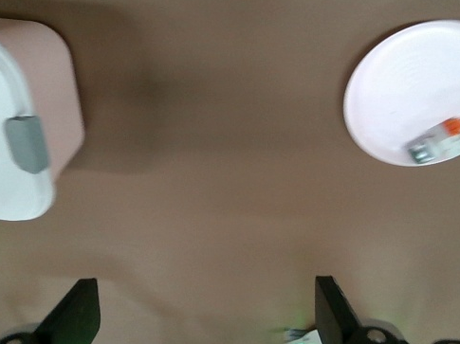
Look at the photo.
how far ahead along the gripper direction is the grey latch at column 24, row 130
Use mm. Answer in JSON. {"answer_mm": 214}
For alignment with the grey latch at column 24, row 130, how should the TCP move across and up or down in its own frame? Use mm. Answer in JSON. Positive means left and down. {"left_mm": 197, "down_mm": -56}
